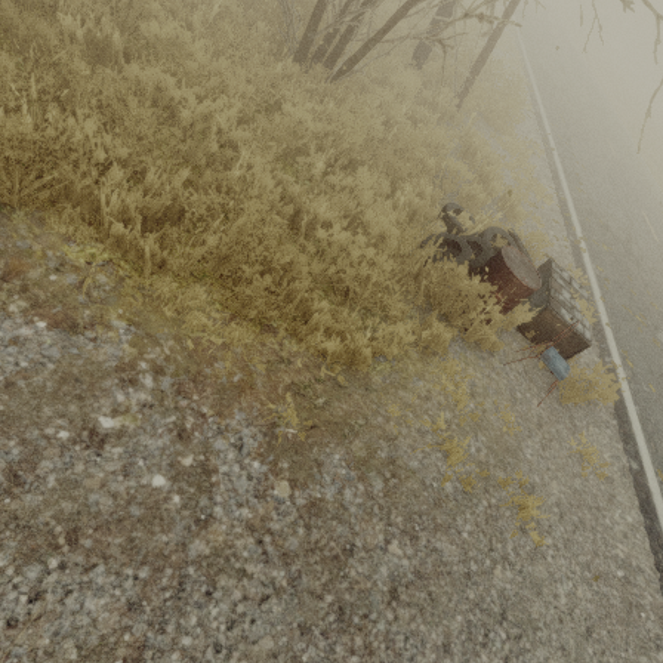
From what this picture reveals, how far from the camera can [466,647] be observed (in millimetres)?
3089

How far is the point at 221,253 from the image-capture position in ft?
12.8

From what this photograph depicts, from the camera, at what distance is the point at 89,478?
271 cm

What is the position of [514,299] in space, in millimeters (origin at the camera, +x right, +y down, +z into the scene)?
(1927, -323, 4914)

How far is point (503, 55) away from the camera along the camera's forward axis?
1593 centimetres

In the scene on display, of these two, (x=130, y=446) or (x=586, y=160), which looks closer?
(x=130, y=446)

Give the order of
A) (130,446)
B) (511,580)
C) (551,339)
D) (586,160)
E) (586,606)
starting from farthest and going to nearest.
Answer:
1. (586,160)
2. (551,339)
3. (586,606)
4. (511,580)
5. (130,446)

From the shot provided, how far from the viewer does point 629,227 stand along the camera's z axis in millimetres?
11376

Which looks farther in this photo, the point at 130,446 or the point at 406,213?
the point at 406,213

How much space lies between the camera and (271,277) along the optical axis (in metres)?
3.70

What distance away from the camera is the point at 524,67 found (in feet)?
53.6

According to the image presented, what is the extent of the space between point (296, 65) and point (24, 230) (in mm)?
4137

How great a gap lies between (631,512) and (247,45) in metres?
7.05

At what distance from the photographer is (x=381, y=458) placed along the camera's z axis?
12.3 feet

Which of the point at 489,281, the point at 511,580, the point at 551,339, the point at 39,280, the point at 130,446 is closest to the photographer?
the point at 130,446

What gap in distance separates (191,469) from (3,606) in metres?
1.11

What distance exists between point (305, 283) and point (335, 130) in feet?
8.75

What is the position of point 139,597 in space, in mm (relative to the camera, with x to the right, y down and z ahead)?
(-1020, 1425, 2498)

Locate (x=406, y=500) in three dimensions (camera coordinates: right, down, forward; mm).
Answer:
(583, 1319, 3569)

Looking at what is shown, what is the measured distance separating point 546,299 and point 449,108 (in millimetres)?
4610

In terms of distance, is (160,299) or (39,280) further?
(160,299)

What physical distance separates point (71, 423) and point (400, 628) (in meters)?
2.41
